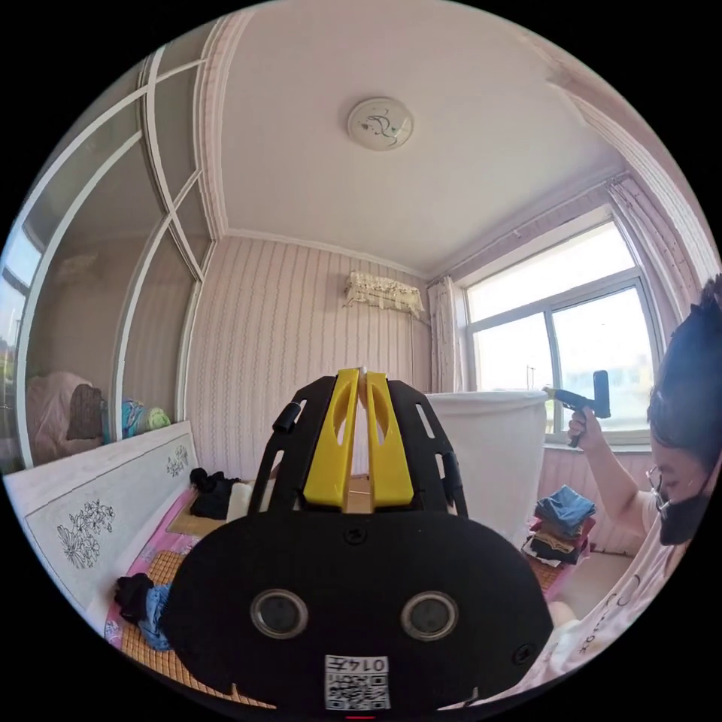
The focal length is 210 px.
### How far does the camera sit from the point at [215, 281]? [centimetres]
178.6 centimetres.

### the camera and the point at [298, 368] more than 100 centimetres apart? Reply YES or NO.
YES

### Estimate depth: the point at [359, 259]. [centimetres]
Depth: 249.3 centimetres.

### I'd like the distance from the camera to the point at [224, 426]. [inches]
Close to 68.4 inches.

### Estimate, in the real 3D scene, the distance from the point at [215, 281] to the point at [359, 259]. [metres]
Approximately 1.722 metres.

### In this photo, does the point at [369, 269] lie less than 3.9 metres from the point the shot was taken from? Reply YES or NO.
YES

